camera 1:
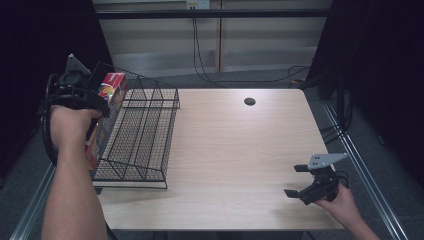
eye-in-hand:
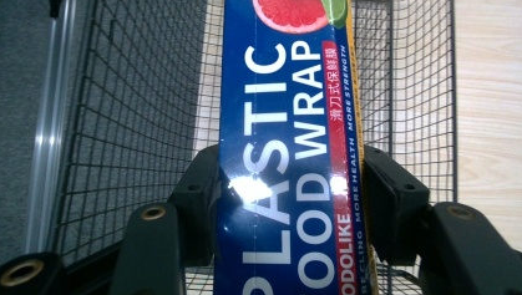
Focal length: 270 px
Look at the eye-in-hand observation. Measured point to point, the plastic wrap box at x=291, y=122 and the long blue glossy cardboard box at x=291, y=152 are 0.4 inches apart.
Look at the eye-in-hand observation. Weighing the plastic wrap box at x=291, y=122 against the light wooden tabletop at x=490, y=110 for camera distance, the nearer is the plastic wrap box.
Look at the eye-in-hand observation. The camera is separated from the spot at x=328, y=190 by 3.1 inches.
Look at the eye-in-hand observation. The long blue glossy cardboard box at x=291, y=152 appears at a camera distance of 3.3 inches.
